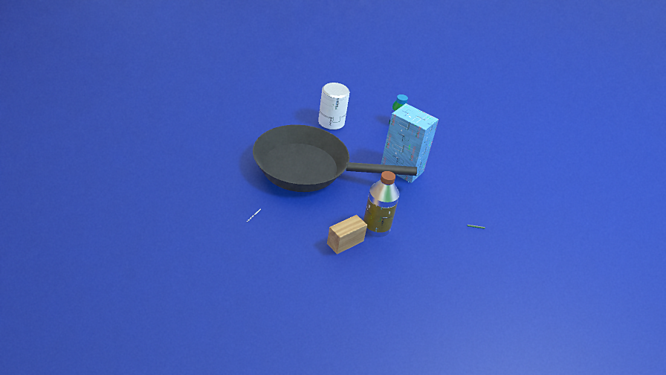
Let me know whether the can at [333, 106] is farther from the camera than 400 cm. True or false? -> False.
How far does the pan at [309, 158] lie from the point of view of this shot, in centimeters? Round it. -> 149 cm.
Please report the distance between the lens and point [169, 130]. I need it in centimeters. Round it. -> 152 cm.
